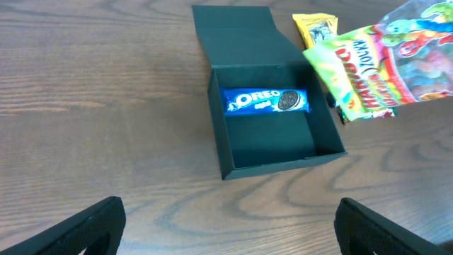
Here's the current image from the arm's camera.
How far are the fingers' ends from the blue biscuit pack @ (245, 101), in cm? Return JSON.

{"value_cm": 34.2}

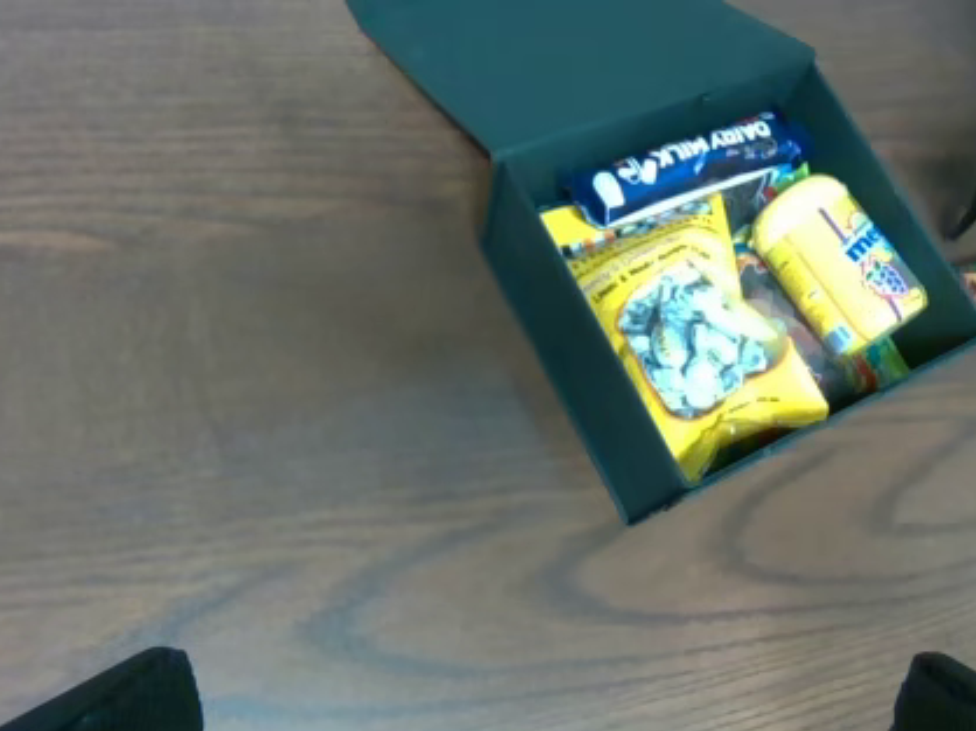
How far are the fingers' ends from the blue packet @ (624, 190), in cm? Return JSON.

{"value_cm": 34.6}

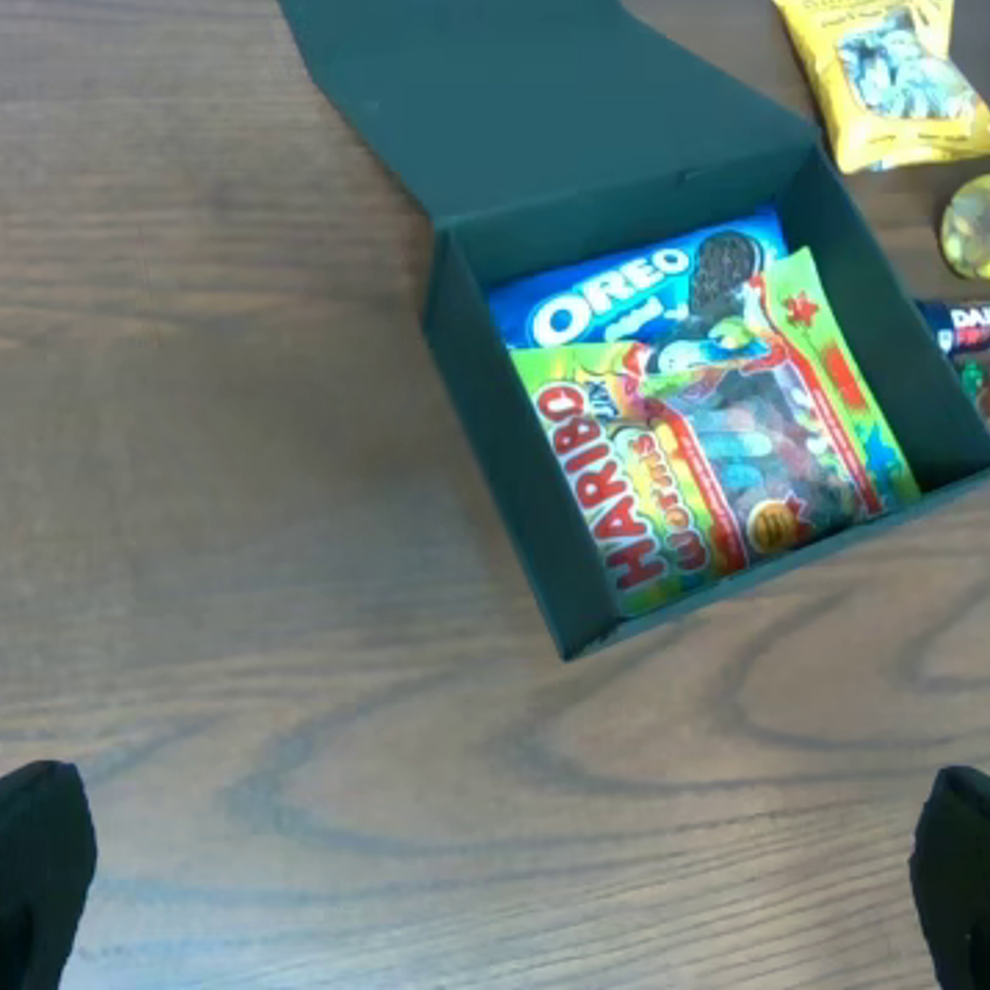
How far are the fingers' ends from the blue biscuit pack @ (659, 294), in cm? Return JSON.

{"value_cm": 37.2}

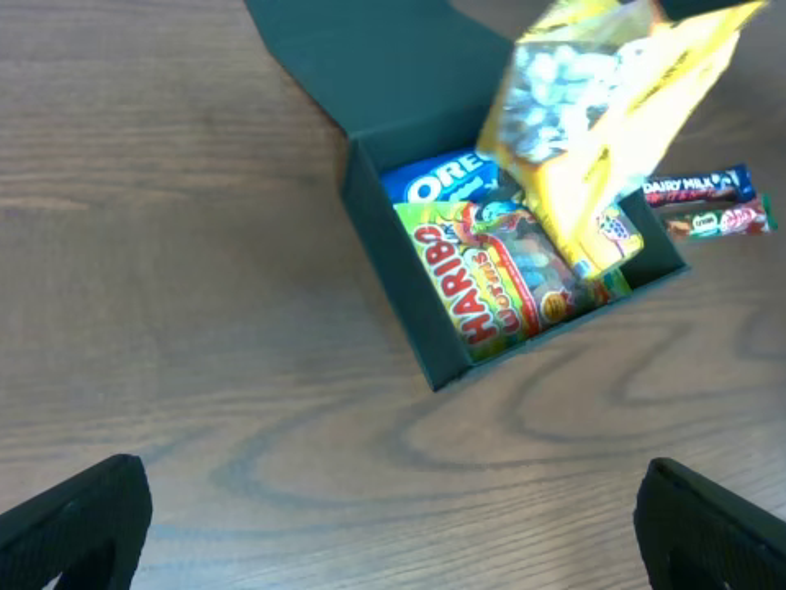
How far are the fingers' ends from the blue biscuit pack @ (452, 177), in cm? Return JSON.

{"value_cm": 37.2}

